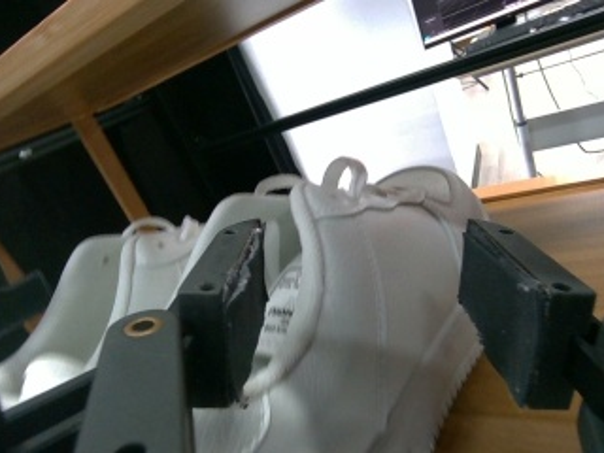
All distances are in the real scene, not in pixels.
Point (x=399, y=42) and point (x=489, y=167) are 3.3 ft apart.
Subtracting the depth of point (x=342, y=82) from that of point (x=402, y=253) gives -4.7 ft.
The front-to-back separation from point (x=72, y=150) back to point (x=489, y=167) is 2.8 ft.
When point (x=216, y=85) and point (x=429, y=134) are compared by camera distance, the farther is point (x=429, y=134).
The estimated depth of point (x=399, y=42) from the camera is 4.9 ft.
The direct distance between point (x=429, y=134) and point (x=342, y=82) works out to 1.4 ft.
